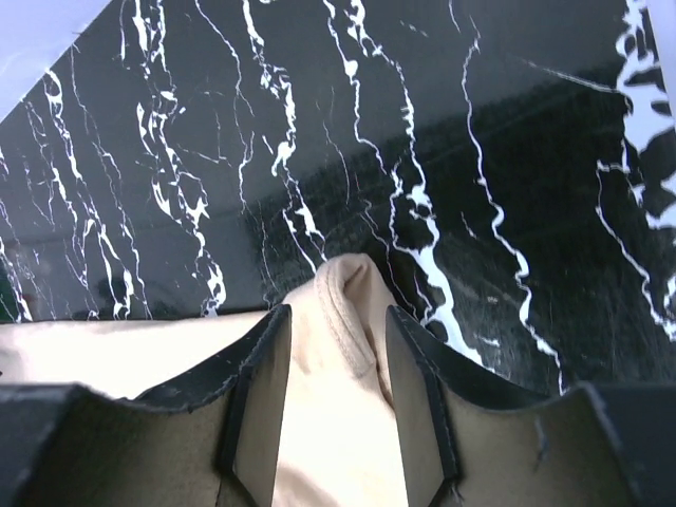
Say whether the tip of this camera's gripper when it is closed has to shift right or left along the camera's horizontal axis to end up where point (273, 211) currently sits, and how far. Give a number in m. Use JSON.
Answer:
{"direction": "left", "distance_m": 0.038}

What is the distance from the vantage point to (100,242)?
345 millimetres

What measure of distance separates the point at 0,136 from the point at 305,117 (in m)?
0.373

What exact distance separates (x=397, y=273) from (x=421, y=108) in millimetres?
77

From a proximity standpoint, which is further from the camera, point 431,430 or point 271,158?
point 271,158

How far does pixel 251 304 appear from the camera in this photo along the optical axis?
26.3 centimetres

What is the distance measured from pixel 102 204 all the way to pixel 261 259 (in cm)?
17.1

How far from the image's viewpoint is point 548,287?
16.9 cm

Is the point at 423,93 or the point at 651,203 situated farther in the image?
the point at 423,93

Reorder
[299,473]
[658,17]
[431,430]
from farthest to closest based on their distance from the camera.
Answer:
[299,473], [658,17], [431,430]

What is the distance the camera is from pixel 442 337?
198mm

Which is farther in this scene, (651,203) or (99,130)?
(99,130)

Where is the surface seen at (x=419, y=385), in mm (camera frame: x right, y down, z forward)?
(17, 27, 88)

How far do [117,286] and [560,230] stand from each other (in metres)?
0.332

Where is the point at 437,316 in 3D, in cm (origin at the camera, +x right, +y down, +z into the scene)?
(4.6, 2.8, 19.7)

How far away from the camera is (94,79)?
30.4 centimetres

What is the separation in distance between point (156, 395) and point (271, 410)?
4.4 cm

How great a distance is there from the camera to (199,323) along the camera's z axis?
11.15 inches

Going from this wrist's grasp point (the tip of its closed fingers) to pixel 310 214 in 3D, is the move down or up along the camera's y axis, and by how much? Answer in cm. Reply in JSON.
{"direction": "up", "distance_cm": 4.3}

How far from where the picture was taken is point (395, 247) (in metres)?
0.202

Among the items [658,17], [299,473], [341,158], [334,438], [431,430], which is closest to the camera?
[431,430]

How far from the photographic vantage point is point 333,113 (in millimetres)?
205

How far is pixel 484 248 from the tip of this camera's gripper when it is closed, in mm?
74

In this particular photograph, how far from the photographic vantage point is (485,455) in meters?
0.055

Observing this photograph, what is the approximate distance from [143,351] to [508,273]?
0.929ft

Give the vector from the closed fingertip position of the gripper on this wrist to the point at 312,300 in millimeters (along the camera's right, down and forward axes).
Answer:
(-12, 0, 44)

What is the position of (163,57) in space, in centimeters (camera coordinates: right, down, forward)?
(-11.4, -12.8, 26.1)
